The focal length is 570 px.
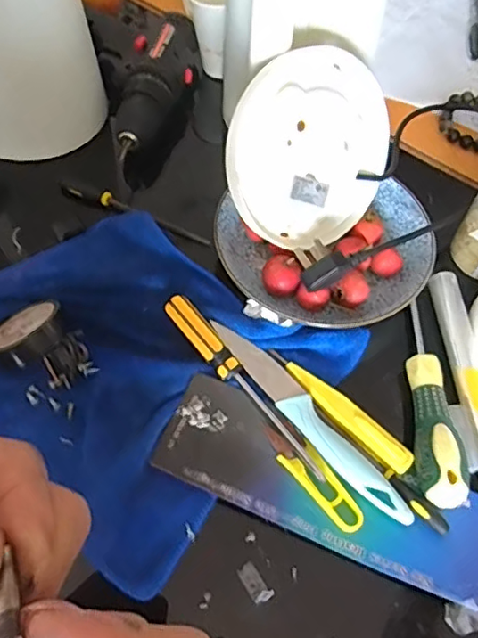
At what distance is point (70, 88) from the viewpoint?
501 millimetres

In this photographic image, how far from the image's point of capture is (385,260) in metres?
0.457

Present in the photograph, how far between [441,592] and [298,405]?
0.474 feet

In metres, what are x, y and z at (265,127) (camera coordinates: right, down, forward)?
(0.018, -0.133, 0.388)

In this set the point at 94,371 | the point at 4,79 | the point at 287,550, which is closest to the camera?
the point at 287,550

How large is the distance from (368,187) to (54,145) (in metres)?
0.290

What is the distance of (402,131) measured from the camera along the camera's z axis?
53.3 cm

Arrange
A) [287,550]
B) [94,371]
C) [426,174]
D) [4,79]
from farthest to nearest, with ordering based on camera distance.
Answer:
[426,174]
[4,79]
[94,371]
[287,550]

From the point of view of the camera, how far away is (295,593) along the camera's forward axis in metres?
0.364

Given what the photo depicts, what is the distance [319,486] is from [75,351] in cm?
20.1

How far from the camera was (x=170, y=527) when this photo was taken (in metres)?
0.376

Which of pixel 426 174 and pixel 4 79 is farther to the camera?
pixel 426 174

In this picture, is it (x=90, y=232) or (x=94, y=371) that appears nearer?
(x=94, y=371)

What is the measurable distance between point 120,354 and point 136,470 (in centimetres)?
9.1

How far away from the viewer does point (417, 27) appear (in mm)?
644

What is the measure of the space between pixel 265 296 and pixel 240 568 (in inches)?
7.79

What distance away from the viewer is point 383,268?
18.04 inches

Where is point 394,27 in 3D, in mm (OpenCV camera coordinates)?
(183, -343, 647)

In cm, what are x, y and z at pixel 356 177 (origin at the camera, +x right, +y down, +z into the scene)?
(9.4, -11.3, 44.7)

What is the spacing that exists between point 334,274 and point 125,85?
28.6cm

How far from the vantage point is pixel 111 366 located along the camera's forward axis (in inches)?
16.96

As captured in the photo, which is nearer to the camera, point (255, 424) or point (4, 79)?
point (255, 424)

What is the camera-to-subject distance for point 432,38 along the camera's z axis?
633 millimetres
